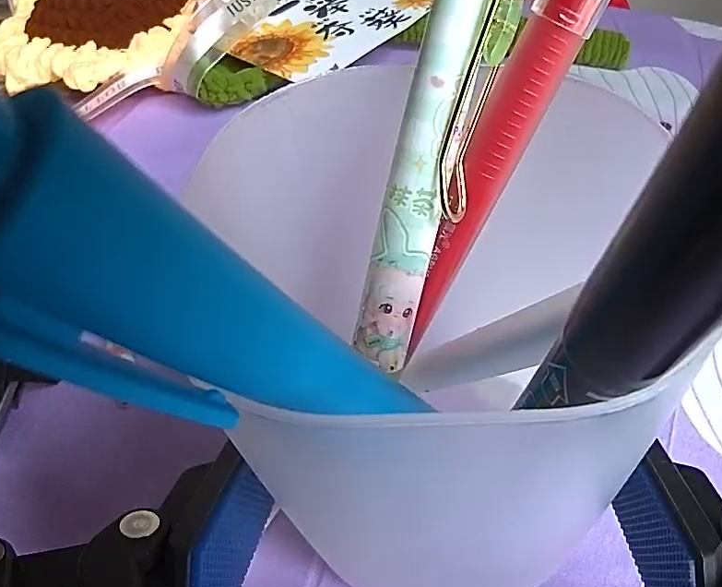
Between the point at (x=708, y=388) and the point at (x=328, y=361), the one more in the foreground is the point at (x=328, y=361).
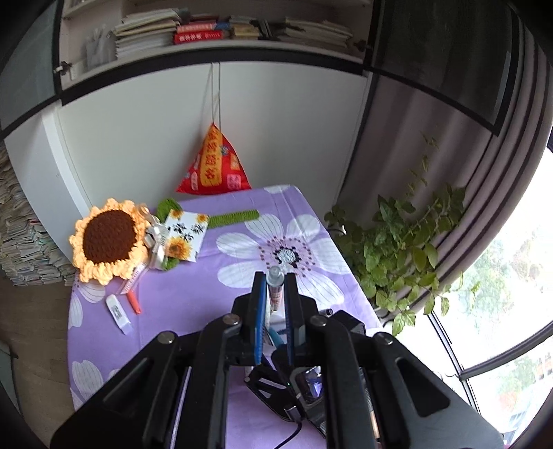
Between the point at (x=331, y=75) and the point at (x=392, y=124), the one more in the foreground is the point at (x=331, y=75).
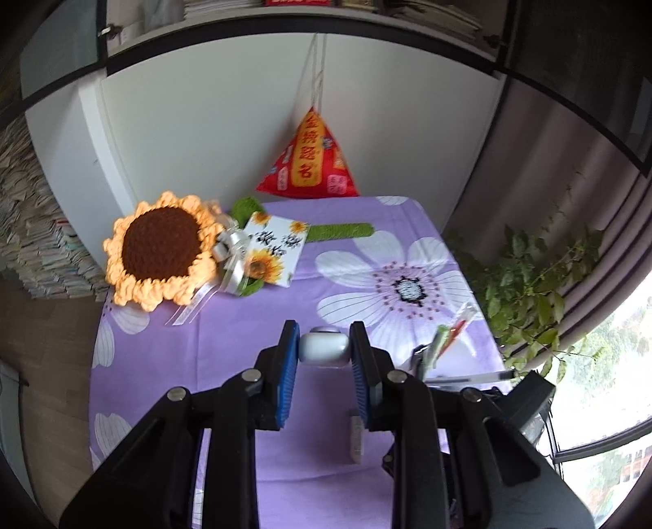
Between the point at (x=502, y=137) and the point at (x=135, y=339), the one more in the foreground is the point at (x=135, y=339).
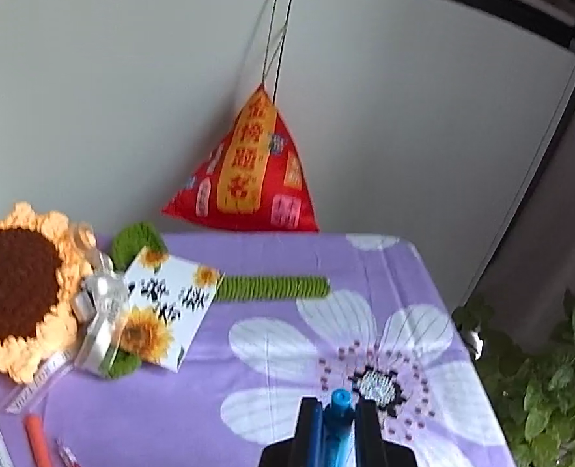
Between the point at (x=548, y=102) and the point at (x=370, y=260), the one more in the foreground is the point at (x=370, y=260).
